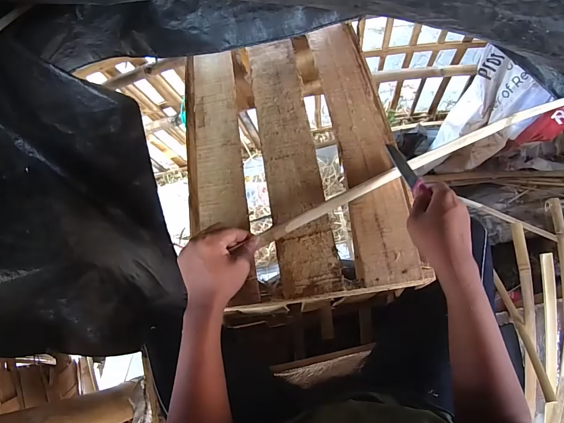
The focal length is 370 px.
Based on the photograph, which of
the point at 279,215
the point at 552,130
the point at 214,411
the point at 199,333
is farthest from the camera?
the point at 552,130

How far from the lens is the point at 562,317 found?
0.568 meters

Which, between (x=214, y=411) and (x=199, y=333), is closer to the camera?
(x=214, y=411)

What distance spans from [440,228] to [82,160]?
83.2cm

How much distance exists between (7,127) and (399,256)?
0.915 meters

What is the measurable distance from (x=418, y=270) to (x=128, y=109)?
2.350ft

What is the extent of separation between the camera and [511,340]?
1.887ft

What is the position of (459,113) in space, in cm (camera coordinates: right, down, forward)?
(53.9, -30.9, 100.9)

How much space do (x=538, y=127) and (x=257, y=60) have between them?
0.790m

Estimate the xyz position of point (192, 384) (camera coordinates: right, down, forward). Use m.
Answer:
(-0.109, 0.207, 0.402)

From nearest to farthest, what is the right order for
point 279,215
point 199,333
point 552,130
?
point 199,333 → point 279,215 → point 552,130

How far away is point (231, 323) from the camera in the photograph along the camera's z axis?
2.516 ft

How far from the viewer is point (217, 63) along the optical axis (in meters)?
0.667

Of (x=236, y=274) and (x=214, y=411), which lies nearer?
(x=214, y=411)

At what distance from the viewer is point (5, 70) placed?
0.611m

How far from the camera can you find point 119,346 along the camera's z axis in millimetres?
765

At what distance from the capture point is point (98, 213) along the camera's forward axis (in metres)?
0.860

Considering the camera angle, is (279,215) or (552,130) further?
(552,130)

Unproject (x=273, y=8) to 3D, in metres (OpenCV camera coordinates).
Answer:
(-0.012, -0.369, 0.593)

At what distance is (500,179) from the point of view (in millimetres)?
1142

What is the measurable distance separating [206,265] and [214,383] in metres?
0.147

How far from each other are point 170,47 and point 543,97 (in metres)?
0.908

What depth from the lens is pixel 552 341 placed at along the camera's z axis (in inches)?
21.19
